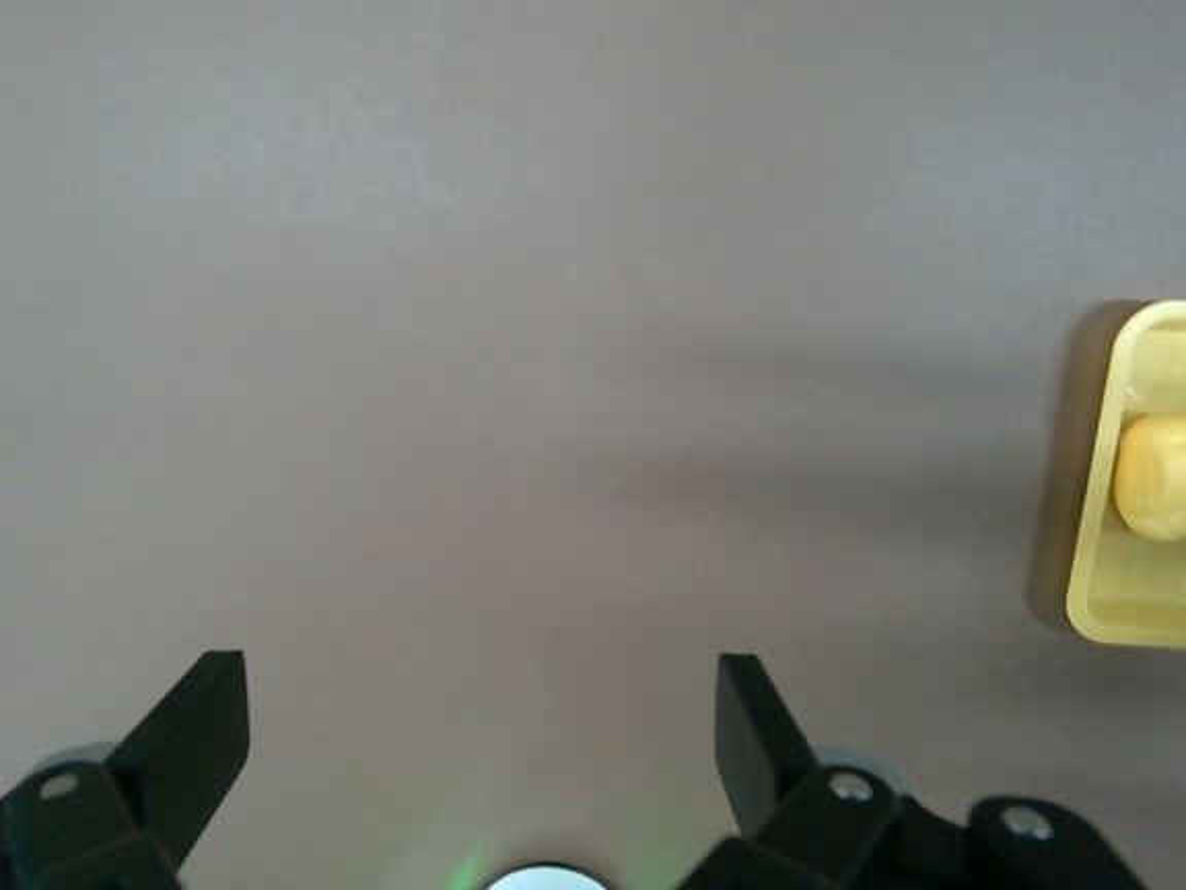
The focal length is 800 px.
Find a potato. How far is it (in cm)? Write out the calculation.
Location: (1156, 481)
Edges: (1148, 415), (1148, 538)
Span in pixels = 538 − 415 = 123 px
True span ≈ 9.1 cm
Distance from the camera = focal length × true span / span in pixels = 800 × 9.1 / 123 = 59.2 cm
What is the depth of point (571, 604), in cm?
66.5
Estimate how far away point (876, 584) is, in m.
0.639
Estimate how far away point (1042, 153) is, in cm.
56.4
